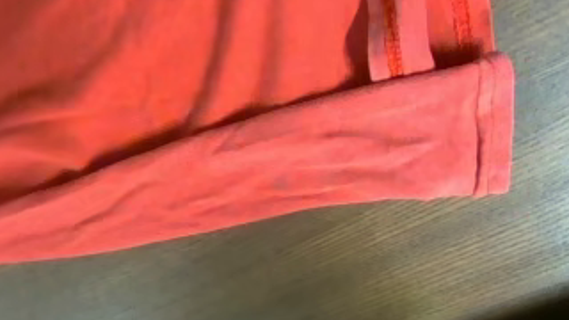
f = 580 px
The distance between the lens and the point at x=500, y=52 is 25.2 centimeters.
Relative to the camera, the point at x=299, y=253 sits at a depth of 29.1 centimeters.
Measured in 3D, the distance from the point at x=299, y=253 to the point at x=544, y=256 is 11.6 centimeters.
